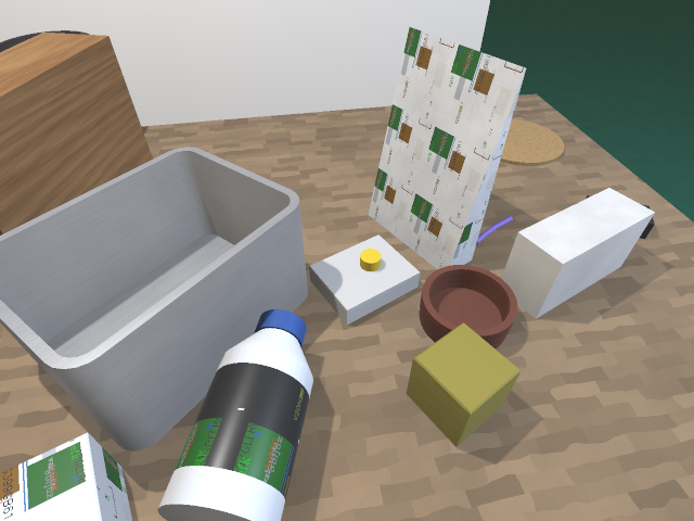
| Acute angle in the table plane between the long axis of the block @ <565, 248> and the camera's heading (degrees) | 58 |
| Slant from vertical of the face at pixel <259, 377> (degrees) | 80 |
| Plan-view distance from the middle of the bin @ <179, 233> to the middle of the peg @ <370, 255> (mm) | 139 |
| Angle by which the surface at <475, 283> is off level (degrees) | 88 |
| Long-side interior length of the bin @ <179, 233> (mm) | 145 |
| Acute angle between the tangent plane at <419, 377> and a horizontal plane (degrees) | 90 |
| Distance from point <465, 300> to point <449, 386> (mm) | 103 |
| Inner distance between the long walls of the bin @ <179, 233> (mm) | 107 |
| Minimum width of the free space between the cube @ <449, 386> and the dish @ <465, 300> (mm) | 5 |
